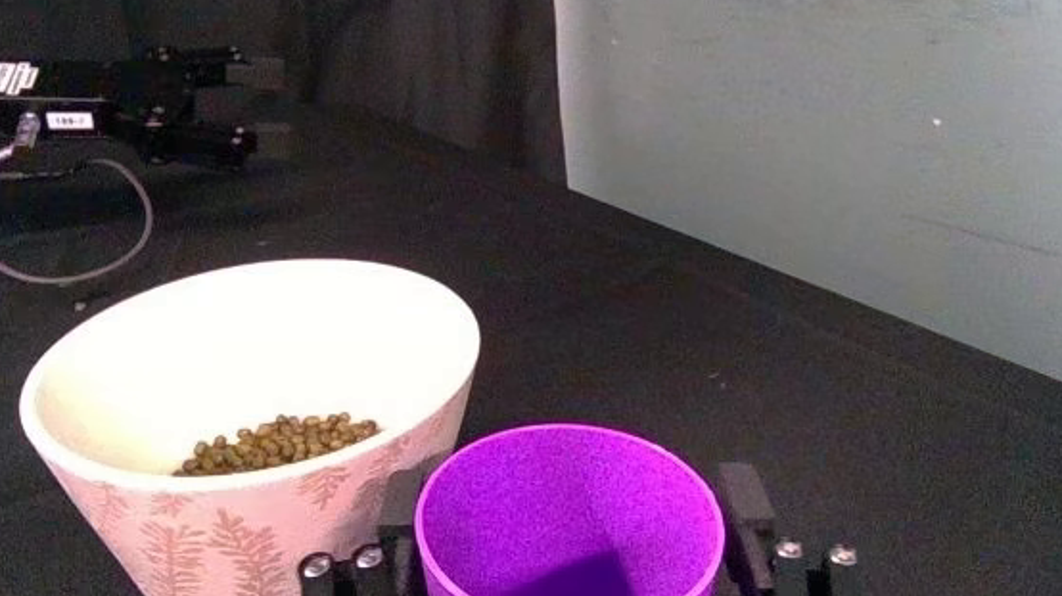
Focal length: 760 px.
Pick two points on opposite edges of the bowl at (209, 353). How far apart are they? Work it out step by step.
Actual span ≈ 12.8 cm
Edges: (117, 561), (362, 261)
Span in pixels = √((362 - 117)² + (561 - 261)²) = 387 px
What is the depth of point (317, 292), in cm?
29.4
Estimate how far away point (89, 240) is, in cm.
51.7
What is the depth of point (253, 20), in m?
0.869
